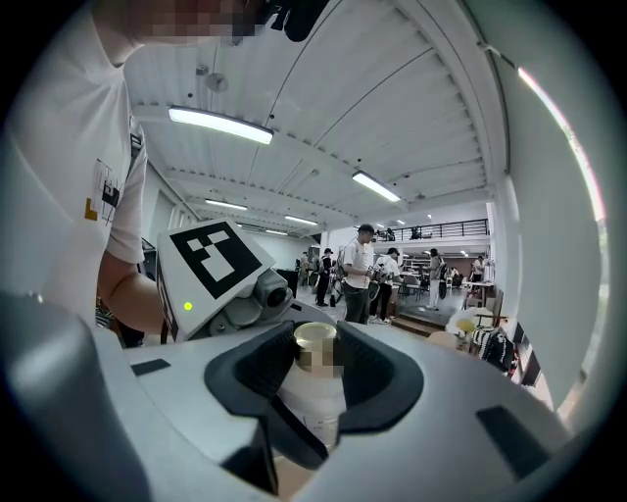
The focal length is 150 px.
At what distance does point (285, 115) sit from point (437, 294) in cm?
471.6

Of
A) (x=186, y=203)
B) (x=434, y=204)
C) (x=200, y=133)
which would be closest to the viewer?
(x=200, y=133)

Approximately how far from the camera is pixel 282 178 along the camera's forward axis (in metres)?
3.03

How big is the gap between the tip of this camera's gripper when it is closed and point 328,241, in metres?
5.04

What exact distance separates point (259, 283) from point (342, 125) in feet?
6.99

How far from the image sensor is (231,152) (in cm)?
208.8

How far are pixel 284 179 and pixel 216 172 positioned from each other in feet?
5.18

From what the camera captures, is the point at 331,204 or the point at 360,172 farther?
the point at 331,204

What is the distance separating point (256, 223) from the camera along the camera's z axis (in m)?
5.36

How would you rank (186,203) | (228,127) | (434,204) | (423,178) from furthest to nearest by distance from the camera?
(186,203) > (434,204) > (423,178) > (228,127)

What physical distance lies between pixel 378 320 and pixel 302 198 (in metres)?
3.69

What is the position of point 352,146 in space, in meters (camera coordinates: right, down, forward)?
(0.534, -1.480, 1.873)

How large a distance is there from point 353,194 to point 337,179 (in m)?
0.74

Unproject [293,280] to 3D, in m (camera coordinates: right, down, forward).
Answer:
(-0.407, 0.606, 2.649)

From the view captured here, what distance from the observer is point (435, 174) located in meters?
2.03

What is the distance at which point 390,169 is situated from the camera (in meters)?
2.24

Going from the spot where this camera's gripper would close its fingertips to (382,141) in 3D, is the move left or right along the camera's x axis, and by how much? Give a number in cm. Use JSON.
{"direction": "right", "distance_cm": 92.8}

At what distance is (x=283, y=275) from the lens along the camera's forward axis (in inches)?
101.14

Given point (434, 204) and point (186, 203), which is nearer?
point (434, 204)

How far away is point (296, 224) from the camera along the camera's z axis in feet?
17.43

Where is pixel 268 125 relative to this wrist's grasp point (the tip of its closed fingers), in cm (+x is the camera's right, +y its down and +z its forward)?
(-60.4, -166.3, 144.6)

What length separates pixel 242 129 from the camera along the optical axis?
1.21 m

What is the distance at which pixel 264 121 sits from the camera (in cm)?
148.1

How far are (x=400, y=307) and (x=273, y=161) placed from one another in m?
4.51

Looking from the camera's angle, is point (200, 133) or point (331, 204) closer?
point (200, 133)

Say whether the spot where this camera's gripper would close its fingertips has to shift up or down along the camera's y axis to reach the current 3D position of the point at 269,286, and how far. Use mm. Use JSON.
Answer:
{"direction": "up", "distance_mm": 20}

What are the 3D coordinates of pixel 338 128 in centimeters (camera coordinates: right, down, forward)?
(29.2, -152.3, 157.5)
